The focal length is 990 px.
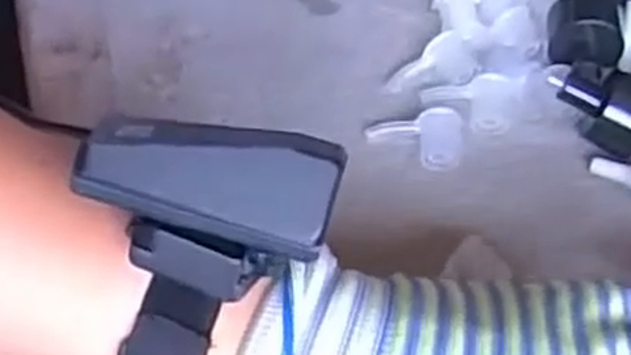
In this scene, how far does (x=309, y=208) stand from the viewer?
266mm

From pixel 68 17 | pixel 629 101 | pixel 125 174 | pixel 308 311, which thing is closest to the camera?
pixel 125 174

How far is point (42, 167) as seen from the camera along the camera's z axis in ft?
0.959

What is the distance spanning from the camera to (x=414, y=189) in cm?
40.1

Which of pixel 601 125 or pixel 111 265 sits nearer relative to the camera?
pixel 111 265

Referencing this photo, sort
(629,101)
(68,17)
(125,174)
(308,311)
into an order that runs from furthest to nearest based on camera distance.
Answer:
(68,17), (629,101), (308,311), (125,174)

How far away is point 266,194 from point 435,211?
0.147 meters

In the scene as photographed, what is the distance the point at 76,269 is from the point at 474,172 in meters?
0.178

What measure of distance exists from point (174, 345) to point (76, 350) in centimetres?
3.3

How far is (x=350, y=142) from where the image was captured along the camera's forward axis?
407 millimetres

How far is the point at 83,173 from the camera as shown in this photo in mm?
264

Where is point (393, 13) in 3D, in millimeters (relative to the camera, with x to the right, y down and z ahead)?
(35, -73, 442)

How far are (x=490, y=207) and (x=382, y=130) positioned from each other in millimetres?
53

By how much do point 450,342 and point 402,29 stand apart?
0.622 ft

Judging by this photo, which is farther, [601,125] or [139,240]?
[601,125]

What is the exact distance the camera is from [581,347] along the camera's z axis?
0.938 feet

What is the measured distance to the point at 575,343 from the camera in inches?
11.30

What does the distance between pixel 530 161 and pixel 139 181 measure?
19.2 centimetres

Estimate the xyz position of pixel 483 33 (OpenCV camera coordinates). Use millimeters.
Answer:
(72, -61, 426)

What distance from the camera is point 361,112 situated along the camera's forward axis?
16.26 inches

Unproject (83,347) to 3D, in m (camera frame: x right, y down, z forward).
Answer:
(-0.069, 0.050, 0.292)

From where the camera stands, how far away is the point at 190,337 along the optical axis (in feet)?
0.918

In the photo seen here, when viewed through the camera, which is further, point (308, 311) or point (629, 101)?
point (629, 101)
